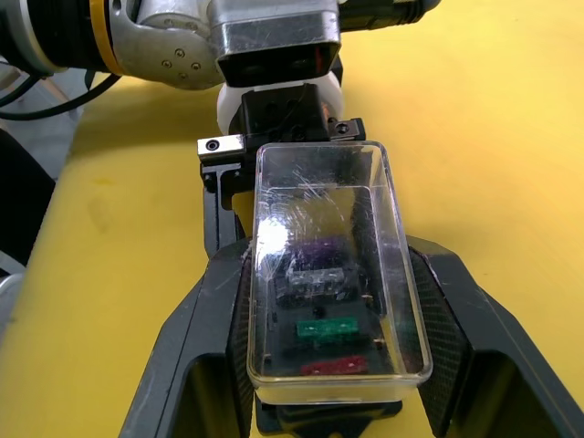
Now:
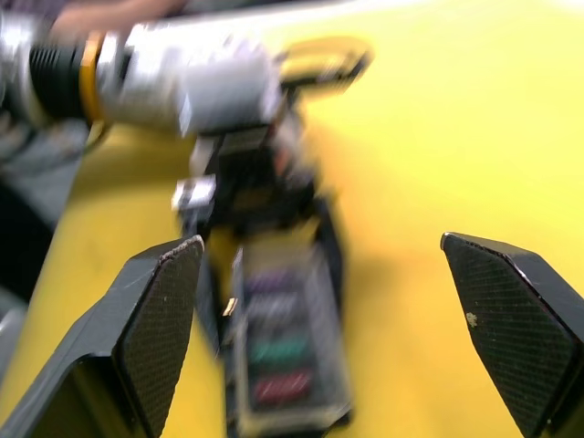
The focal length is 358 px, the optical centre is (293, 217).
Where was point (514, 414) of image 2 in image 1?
on the gripper
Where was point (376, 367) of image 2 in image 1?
hidden
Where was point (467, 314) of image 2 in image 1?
on the gripper
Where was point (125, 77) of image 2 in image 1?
[138, 11]
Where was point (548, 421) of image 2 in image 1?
on the gripper
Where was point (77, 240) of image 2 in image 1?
[80, 197]
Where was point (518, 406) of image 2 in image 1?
on the gripper
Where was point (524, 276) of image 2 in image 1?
on the gripper
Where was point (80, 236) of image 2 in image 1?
[84, 193]
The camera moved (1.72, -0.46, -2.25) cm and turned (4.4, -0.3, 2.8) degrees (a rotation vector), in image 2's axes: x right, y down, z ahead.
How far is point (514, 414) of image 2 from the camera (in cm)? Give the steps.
Match in image 1: it moves with the camera, so can't triangulate
Depth ≈ 7.3 cm
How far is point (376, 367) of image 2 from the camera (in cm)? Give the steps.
Match in image 1: hidden, so can't triangulate
Depth ≈ 15.3 cm
